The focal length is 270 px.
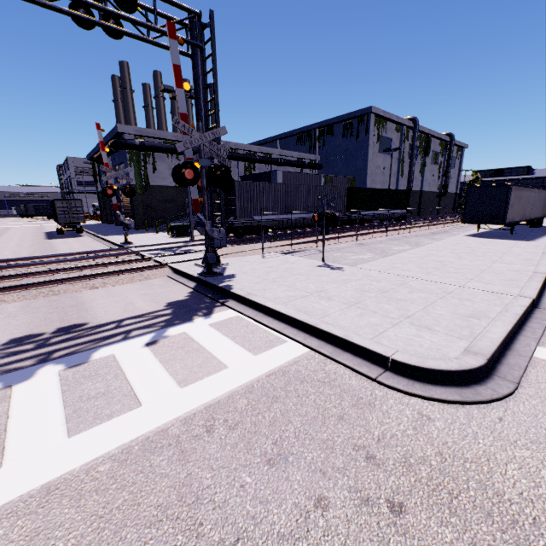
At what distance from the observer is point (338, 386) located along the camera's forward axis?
4168mm

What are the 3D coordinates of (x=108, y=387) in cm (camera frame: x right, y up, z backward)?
(-253, -177, -421)

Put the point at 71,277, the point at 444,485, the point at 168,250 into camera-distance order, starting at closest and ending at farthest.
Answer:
the point at 444,485 → the point at 71,277 → the point at 168,250

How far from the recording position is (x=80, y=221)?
89.6ft

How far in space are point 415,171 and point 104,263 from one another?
5535cm

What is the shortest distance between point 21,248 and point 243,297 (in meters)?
20.8

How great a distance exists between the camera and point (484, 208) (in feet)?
64.9

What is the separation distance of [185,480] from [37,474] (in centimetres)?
157

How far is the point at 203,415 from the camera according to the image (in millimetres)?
3613

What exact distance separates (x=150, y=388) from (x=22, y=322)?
5007mm

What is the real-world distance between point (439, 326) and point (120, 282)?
1001 cm

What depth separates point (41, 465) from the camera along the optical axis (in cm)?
295

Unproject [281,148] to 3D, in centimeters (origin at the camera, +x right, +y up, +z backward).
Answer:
(175, 2448, -5347)

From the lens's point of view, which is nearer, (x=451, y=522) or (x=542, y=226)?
(x=451, y=522)

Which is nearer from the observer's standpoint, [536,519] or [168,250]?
[536,519]

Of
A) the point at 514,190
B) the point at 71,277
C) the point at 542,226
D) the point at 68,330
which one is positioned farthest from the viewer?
the point at 542,226

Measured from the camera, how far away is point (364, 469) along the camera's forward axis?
2848 mm

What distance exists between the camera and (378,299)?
23.6ft

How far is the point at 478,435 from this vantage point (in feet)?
10.6

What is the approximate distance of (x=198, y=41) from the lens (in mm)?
9359

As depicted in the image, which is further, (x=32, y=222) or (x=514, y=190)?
(x=32, y=222)

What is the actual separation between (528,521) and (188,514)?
2.97 m

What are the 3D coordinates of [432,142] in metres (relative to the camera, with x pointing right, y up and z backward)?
(31.25, 25.56, -53.62)
